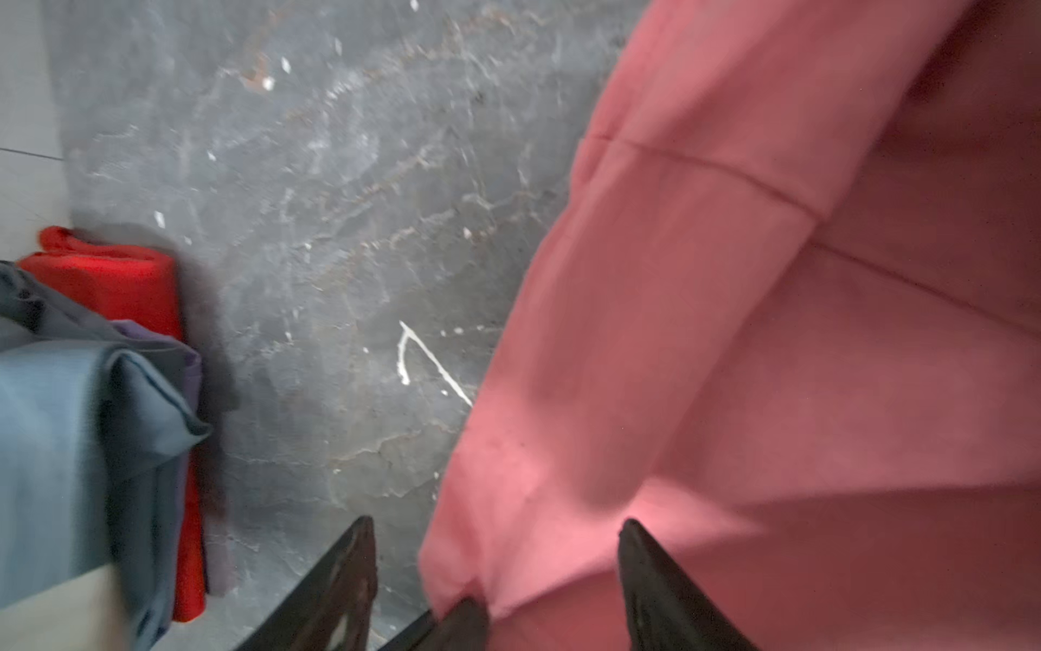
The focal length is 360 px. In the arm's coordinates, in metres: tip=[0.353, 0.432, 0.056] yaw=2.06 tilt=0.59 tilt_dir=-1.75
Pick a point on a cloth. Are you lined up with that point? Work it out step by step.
Cloth: at (764, 378)
Going straight down, the gripper lands at: (548, 463)
Offset right in the picture ≈ 0.061 m
Offset up in the picture ≈ 0.036 m
Picture right, in the arm's axes = (cos(yaw), sin(yaw)) = (cos(2.06), sin(2.06)) = (-0.470, 0.883)
Picture up, in the arm's axes = (-sin(yaw), cos(yaw)) = (-0.883, -0.470)
Move = offset right × picture right + offset up × picture up = 0.061 × (-0.470, 0.883) + 0.036 × (-0.883, -0.470) = (-0.060, 0.037) m
New position = tip + move = (0.353, 0.432) + (-0.060, 0.037) = (0.293, 0.469) m
Length of the move = √((-0.060)² + 0.037²) = 0.070 m
Lined up (within 0.02 m)? 0.070 ≥ 0.02, so no
